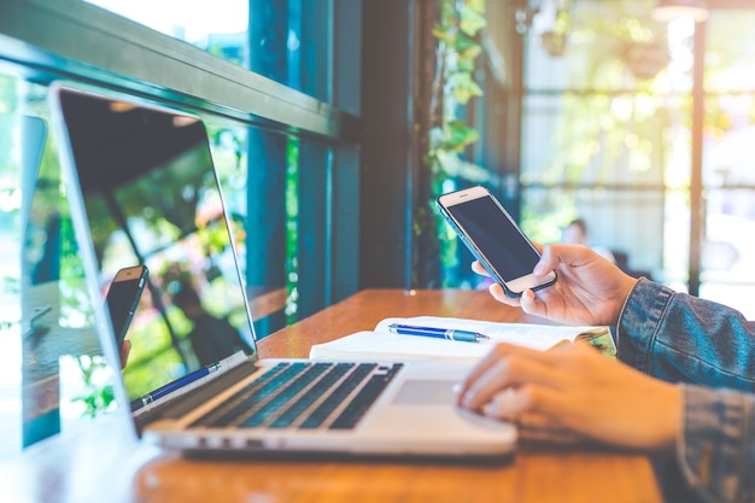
Give me the depth of the smartphone near column 493, row 239. (in mm) Just the number. 1338
If I drew a straight line from the smartphone near column 493, row 239 to the laptop keyboard near column 303, row 396, how long would it be in mm? Just the number. 450
Estimate depth: the laptop keyboard. (in mm) Just the number. 939
What is the depth value of the laptop screen near column 158, row 233 in mm? Just the number. 979
